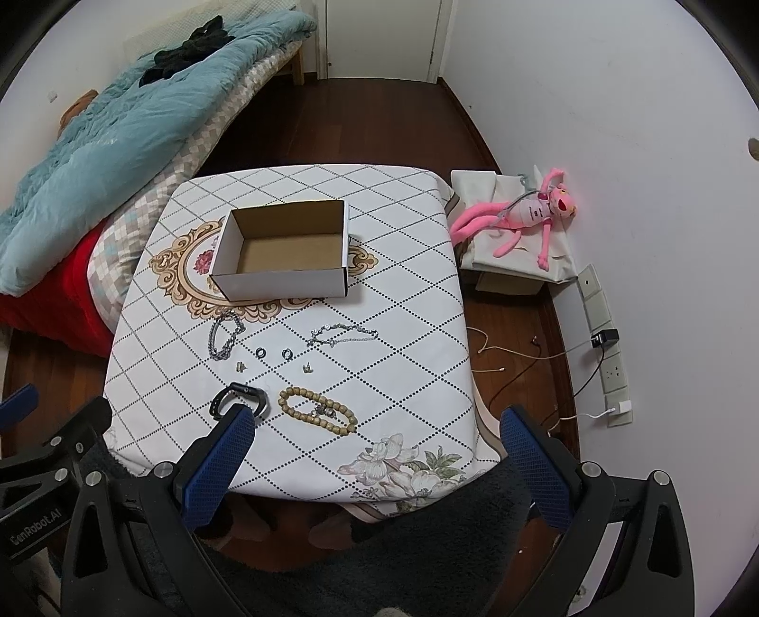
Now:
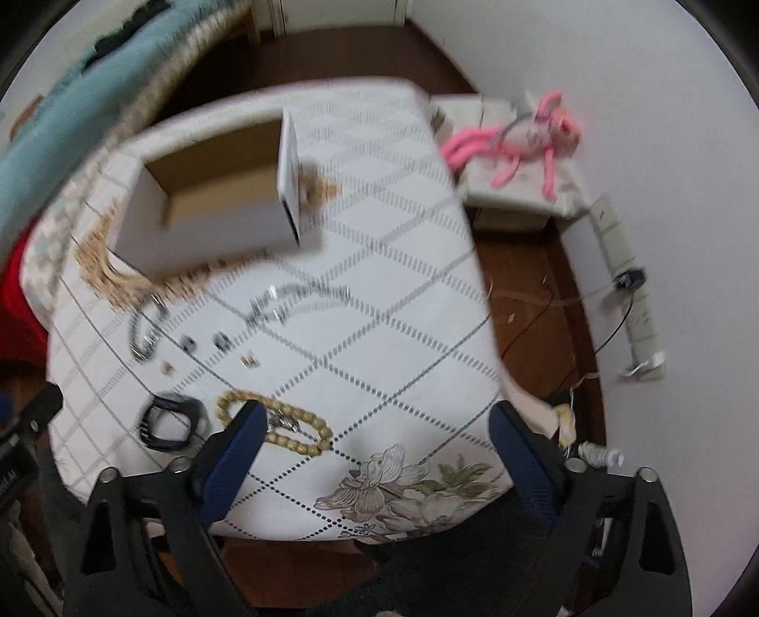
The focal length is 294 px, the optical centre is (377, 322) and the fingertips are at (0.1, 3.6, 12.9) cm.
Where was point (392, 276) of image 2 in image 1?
[407, 323]
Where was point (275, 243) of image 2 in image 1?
[332, 296]
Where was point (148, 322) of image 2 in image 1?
[225, 332]
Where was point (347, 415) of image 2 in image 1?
[368, 410]
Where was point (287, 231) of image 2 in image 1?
[342, 290]
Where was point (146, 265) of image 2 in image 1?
[232, 293]
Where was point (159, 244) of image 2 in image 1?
[245, 279]
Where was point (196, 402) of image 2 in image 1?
[263, 392]
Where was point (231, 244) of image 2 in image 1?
[302, 291]
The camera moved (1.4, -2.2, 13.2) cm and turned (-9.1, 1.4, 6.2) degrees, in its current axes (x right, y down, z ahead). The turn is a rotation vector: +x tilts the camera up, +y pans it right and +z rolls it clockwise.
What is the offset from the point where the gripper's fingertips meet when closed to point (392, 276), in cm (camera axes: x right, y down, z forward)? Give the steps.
In image 1: (407, 323)
Lens distortion: small
Without the rotation = (407, 323) rotated by (9.1, -1.4, -6.2) degrees = (397, 273)
Disparity in x = 397 - 392 = 5 px, too small to triangulate
Estimated depth ≈ 25.5 cm
Right of the camera = (x - centre x) × depth / focal length = (392 - 377) × 25.5 / 294 = 1.3 cm
Down from the camera = (y - centre y) × depth / focal length = (276 - 322) × 25.5 / 294 = -4.0 cm
From the fingertips = (right, down, depth) - fingertips = (1.3, -4.0, 25.5) - (0.1, 3.6, 12.9) = (1.2, -7.6, 12.6) cm
Would closing now pinch that exact spot? no
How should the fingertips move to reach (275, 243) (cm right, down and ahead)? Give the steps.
In image 1: (332, 296)
Lens distortion: too large to triangulate
Estimated depth ≈ 24.6 cm
Right of the camera ≈ -9.1 cm
Down from the camera ≈ -7.2 cm
From the fingertips = (right, down, depth) - fingertips = (-9.1, -7.2, 24.6) - (0.1, 3.6, 12.9) = (-9.2, -10.8, 11.7) cm
Would closing now pinch that exact spot? no
